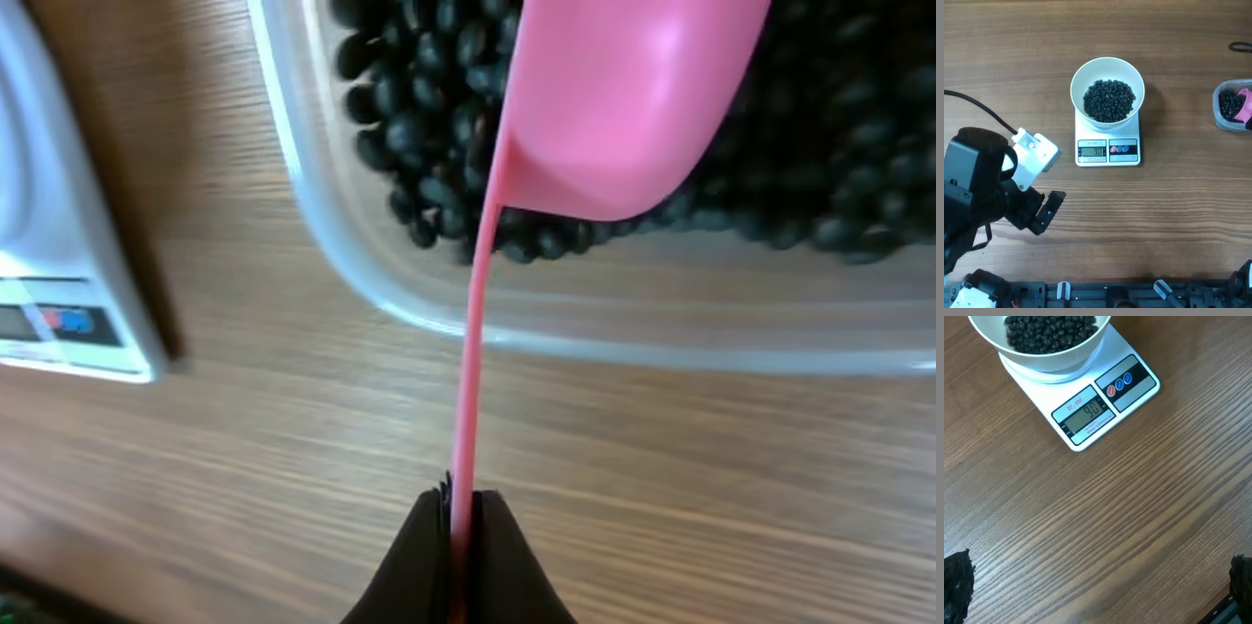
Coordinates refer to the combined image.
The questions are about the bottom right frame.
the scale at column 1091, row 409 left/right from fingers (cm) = 2.2 left
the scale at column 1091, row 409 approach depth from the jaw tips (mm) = 292
